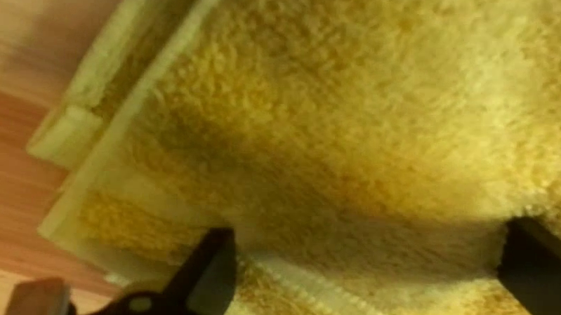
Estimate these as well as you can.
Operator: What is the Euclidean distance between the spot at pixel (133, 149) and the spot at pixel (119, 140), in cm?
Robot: 0.4 centimeters
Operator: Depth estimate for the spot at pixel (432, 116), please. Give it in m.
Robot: 0.125 meters
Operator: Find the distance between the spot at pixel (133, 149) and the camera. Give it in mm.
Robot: 128 millimeters
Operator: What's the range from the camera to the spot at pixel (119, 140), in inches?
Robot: 5.0 inches
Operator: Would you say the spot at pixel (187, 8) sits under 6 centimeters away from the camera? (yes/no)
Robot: No
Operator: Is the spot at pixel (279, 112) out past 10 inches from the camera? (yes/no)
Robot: No
